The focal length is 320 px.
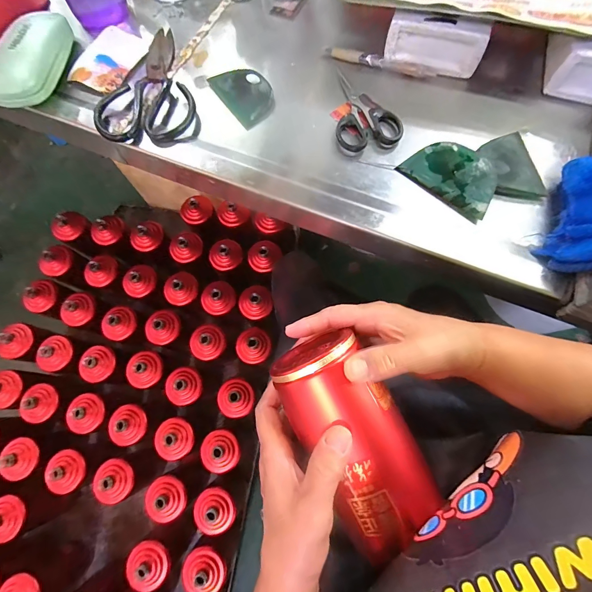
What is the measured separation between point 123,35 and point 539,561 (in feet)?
2.054

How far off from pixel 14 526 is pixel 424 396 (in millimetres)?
809

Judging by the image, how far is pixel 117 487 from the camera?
0.636m

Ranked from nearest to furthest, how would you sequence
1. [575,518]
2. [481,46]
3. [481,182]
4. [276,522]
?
[575,518], [276,522], [481,182], [481,46]

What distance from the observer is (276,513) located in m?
0.225

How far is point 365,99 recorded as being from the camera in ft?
1.216

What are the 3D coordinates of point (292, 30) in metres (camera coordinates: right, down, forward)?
(-0.005, -0.361, 0.440)

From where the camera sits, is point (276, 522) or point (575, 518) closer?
point (575, 518)

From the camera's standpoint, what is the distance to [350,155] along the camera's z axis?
35.1 centimetres

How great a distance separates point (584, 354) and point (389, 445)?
158 mm

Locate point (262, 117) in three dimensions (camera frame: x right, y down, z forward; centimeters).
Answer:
(-3.9, -20.6, 37.3)

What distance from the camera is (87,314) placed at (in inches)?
30.09

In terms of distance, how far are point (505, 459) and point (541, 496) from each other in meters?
0.033

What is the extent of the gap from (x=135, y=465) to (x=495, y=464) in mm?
895

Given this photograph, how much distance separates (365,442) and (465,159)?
28.4 cm

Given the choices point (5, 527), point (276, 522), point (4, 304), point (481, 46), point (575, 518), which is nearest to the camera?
point (575, 518)

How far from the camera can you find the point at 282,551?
22.0cm

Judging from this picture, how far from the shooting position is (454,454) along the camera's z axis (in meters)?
0.283

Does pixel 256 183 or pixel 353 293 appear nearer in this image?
pixel 256 183

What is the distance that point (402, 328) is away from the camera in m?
0.243

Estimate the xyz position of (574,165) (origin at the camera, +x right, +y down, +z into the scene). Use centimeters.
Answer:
(26.6, -12.5, 30.9)

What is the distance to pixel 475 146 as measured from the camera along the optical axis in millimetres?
337

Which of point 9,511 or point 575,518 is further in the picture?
point 9,511
